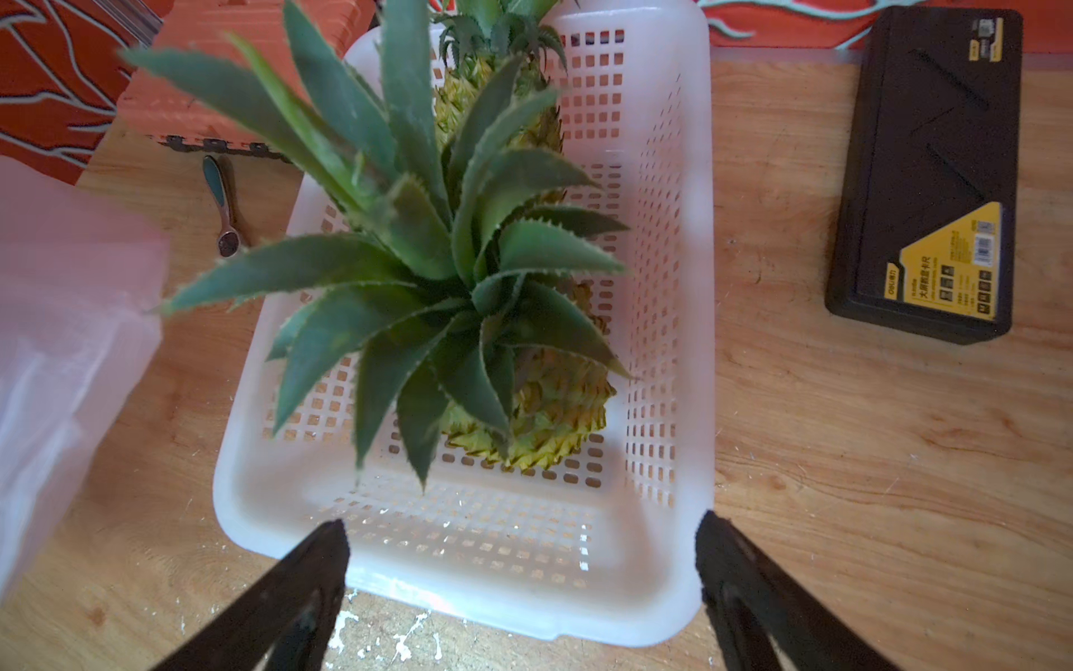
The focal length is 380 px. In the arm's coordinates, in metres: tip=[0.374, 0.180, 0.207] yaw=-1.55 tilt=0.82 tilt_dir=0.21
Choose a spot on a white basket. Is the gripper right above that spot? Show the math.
White basket: pixel (493, 586)
Going straight down, the gripper lands at: (579, 495)
Error right in the picture ~ -0.033 m
Error up in the picture ~ -0.031 m
Picture right, in the arm's axes = (cos(yaw), sin(yaw)) = (cos(-1.55), sin(-1.55)) = (0.021, -1.000)
Picture up, in the arm's axes = (-sin(yaw), cos(yaw)) = (1.000, 0.021)
Move = error right * picture right + error up * picture up = -0.033 * (0.021, -1.000) + (-0.031) * (1.000, 0.021) = (-0.032, 0.032) m
Goal = tip + move = (0.374, 0.180) + (-0.032, 0.032) = (0.342, 0.212) m
Distance to move = sqrt((-0.032)**2 + 0.032**2) = 0.045 m
Lined up (within 0.02 m)? 0.045 >= 0.02, so no
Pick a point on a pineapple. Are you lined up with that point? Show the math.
Pineapple: pixel (540, 419)
Going straight down, the gripper lands at: (579, 495)
Error right in the picture ~ -0.007 m
Error up in the picture ~ 0.036 m
Picture right, in the arm's axes = (cos(yaw), sin(yaw)) = (cos(-1.55), sin(-1.55)) = (0.021, -1.000)
Picture up, in the arm's axes = (-sin(yaw), cos(yaw)) = (1.000, 0.021)
Move = error right * picture right + error up * picture up = -0.007 * (0.021, -1.000) + 0.036 * (1.000, 0.021) = (0.036, 0.008) m
Goal = tip + move = (0.374, 0.180) + (0.036, 0.008) = (0.410, 0.188) m
Distance to move = sqrt(0.036**2 + 0.008**2) = 0.037 m
Lined up (within 0.02 m)? 0.037 >= 0.02, so no
